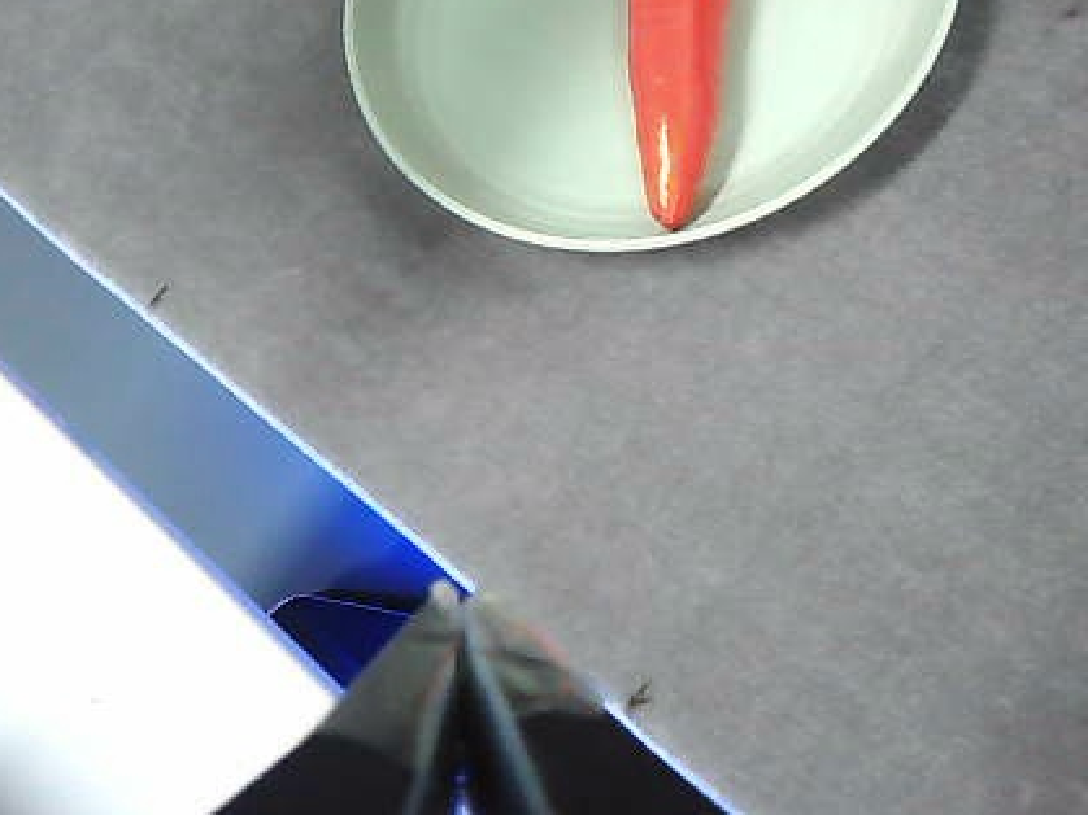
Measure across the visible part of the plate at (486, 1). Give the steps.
Physical span ≈ 19.6 cm
Opposite edges: (346, 15), (951, 15)
Apparent span = 951 - 346 = 605 px
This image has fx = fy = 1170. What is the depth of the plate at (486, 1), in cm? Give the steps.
Depth = focal length · physical span / apparent span = 1170 · 19.6 / 605 = 37.9 cm
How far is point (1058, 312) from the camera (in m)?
0.34
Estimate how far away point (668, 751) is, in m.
0.33
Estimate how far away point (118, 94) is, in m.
0.45
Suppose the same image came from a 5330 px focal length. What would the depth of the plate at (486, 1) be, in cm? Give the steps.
Depth = focal length · physical span / apparent span = 5330 · 19.6 / 605 = 172.7 cm
